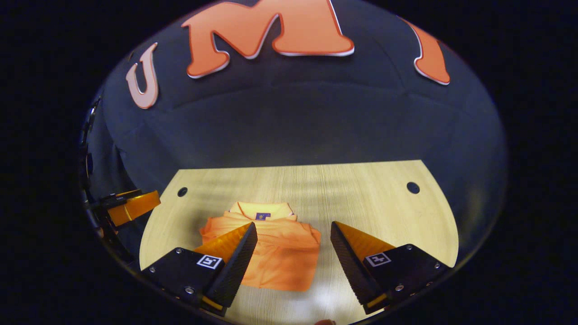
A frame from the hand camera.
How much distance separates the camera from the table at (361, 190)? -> Its depth is about 37.1 cm.
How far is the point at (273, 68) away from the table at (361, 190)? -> roughly 40.5 cm
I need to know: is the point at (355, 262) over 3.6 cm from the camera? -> Yes.
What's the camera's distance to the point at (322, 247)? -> 27.0 cm, roughly.
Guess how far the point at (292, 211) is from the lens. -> I'd estimate 36.4 cm.
